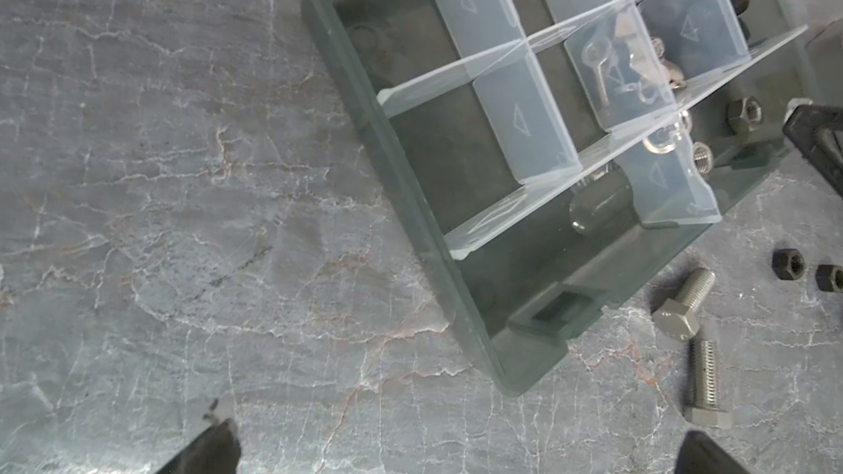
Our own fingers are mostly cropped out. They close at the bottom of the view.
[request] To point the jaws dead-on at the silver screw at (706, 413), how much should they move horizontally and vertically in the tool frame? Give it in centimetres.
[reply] You'd move 15.9 centimeters right and 14.8 centimeters down.
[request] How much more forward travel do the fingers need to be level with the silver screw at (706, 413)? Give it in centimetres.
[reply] The silver screw at (706, 413) is 12.5 centimeters ahead.
